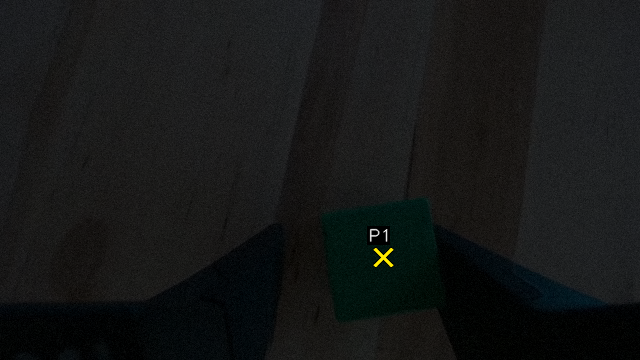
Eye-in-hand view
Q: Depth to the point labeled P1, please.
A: 3 inches
